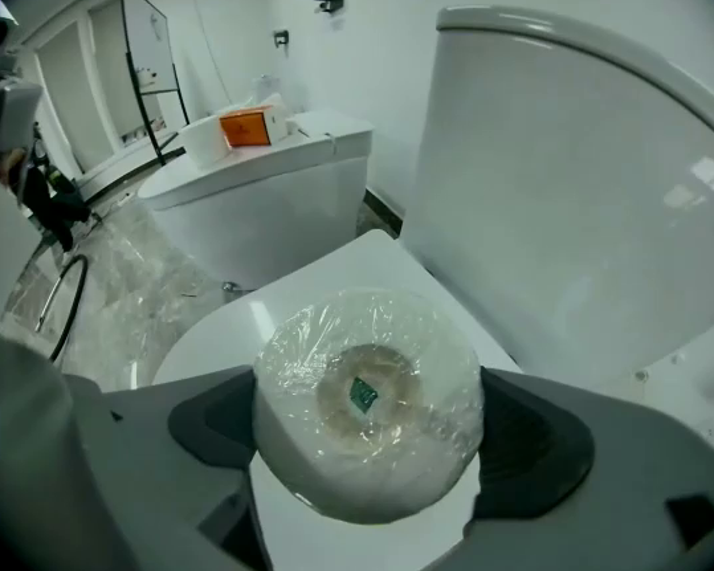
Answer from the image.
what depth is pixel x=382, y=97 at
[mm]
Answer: Approximately 608 mm.
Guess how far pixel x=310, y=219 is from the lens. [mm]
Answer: Roughly 586 mm from the viewpoint.
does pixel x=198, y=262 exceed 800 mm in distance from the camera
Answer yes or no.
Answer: no
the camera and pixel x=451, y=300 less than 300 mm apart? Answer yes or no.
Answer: yes
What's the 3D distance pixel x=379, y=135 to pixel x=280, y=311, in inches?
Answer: About 35.0 in.
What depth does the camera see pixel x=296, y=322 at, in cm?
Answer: Pixel x=296, y=322 sits about 8.1 cm away.
